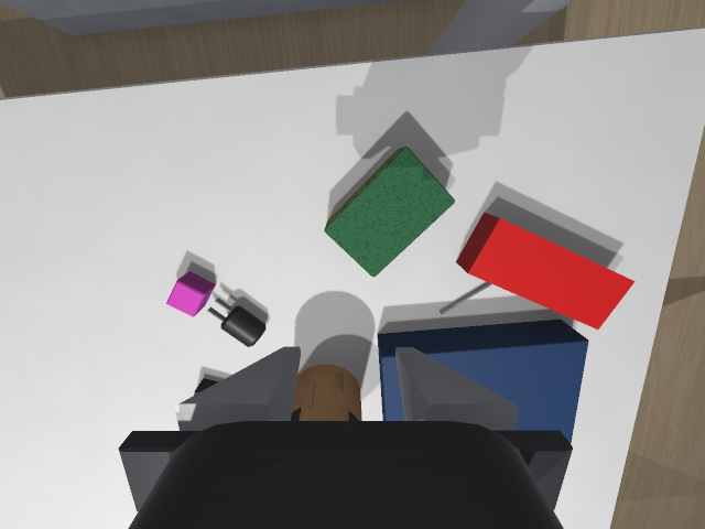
* **depth to the spot at (362, 215) (m):** 0.252
* **viewer distance to the block at (191, 293) (m):** 0.278
* **closer to camera (the sponge at (389, 212) vs the spot at (201, 244)):** sponge at (389, 212)
* **distance camera to the spot at (419, 203) (m):** 0.249
* **camera range to the box at (501, 365) (m):** 0.288
* **the spot at (517, 196) depth value (m):** 0.282
